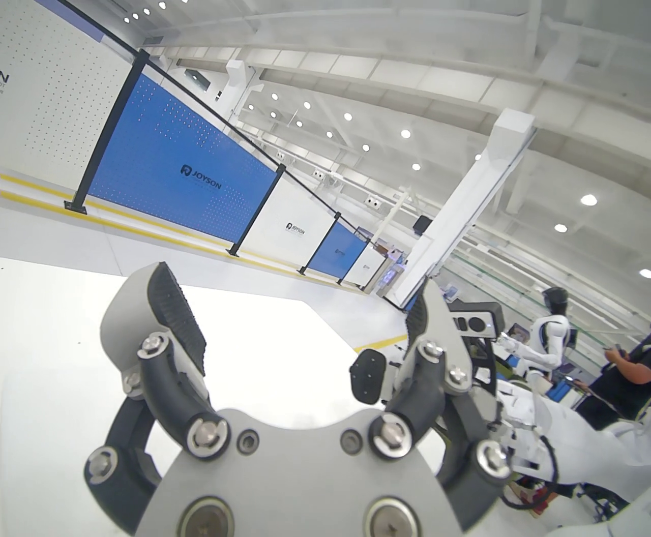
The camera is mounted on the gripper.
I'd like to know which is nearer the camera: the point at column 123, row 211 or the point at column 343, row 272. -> The point at column 123, row 211
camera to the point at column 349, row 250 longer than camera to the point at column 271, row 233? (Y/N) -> Y
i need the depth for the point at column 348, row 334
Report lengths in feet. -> Around 9 ft
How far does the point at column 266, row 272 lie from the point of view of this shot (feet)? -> Around 9 ft
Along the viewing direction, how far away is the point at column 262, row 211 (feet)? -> Around 9 ft
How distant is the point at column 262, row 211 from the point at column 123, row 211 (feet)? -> Around 4 ft
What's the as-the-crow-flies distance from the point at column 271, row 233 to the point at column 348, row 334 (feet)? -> Around 5 ft
